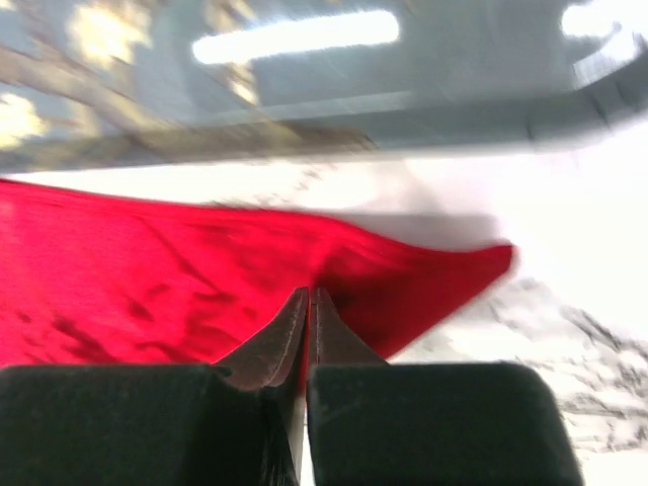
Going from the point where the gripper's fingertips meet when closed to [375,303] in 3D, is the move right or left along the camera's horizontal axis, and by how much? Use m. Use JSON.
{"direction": "right", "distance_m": 0.024}

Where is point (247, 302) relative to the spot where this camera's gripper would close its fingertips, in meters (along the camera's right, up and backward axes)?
(-0.029, -0.006, -0.027)

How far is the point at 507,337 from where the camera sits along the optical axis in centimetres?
13.7

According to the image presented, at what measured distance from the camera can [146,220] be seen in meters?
0.18

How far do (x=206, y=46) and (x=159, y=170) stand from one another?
0.06 metres

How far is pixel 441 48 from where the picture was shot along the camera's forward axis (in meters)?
0.10

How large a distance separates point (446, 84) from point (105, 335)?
0.737 feet

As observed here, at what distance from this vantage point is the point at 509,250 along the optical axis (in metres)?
0.12

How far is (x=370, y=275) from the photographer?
146 mm

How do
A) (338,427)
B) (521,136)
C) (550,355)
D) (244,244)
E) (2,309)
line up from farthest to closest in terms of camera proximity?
(2,309)
(244,244)
(550,355)
(521,136)
(338,427)

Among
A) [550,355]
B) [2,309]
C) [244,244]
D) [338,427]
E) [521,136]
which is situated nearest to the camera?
[338,427]

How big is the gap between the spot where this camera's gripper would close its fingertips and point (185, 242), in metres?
0.07

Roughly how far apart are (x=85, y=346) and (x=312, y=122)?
0.21 metres

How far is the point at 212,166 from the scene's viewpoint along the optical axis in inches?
6.02

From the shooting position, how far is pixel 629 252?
0.11 metres

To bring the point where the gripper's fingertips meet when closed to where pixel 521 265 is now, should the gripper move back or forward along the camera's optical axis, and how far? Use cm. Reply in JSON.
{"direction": "back", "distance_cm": 2.4}

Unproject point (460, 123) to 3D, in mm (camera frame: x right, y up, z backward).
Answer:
(35, 32, -105)

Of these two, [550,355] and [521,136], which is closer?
[521,136]

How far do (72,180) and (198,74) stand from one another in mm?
97

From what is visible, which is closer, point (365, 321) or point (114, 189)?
point (365, 321)

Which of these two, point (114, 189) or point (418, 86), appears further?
point (114, 189)

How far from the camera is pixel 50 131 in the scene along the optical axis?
17.2cm

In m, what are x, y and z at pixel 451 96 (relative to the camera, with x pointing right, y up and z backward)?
(0.034, 0.040, -0.108)

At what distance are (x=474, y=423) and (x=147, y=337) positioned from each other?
0.22 meters

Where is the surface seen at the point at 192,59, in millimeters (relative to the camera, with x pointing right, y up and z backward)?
(-45, 62, -131)

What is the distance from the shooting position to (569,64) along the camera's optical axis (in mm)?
95

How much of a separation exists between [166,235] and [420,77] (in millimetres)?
127
